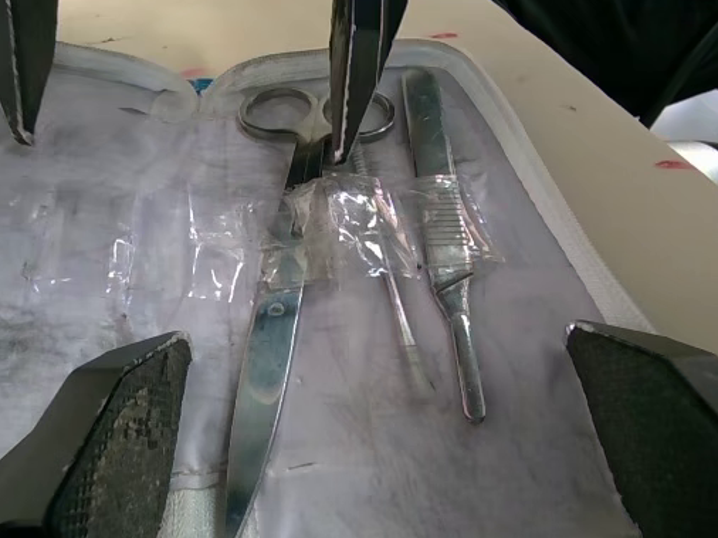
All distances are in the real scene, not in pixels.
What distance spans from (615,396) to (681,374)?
0.01 metres

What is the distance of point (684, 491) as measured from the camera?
0.230 ft

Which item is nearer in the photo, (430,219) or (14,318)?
(14,318)

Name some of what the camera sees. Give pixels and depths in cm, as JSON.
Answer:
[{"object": "flat handle", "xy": [439, 236], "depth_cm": 12.5}, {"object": "thin probe", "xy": [402, 318], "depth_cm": 11.0}]

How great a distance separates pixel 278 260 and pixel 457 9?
16.6cm

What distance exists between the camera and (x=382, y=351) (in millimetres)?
106

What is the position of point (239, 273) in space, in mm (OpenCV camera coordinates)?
(-25, 1, 117)

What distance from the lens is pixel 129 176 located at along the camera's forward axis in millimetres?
135

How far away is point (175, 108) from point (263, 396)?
0.10 m

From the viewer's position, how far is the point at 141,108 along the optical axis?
154 mm

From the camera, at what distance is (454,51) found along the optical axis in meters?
0.17

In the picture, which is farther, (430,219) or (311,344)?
(430,219)

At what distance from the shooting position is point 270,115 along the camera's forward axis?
16.2 cm

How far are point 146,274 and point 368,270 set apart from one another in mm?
47

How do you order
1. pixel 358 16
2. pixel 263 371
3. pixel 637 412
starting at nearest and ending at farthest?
pixel 637 412 < pixel 263 371 < pixel 358 16

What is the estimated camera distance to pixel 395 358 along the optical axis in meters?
0.10

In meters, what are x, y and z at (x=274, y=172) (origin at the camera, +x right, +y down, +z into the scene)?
(-0.022, -0.025, 0.143)

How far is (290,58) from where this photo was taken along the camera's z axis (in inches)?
7.02
